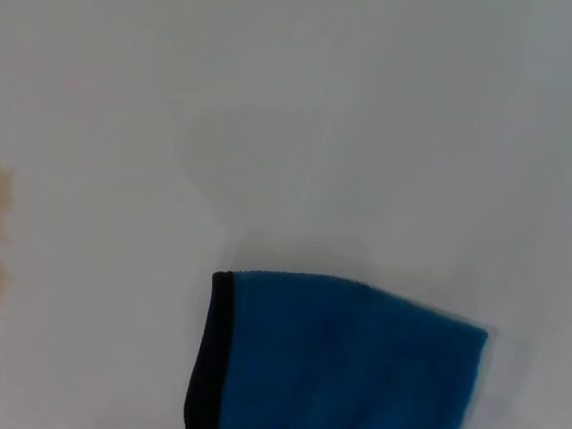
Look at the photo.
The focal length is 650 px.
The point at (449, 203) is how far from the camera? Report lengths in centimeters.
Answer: 27.7 cm
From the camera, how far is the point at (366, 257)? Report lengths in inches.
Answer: 10.9 in
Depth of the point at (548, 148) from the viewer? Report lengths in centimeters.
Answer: 27.5 cm
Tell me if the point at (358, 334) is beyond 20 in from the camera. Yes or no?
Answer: No
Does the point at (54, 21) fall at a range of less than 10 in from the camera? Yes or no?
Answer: No
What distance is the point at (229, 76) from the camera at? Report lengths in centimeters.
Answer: 33.3 cm
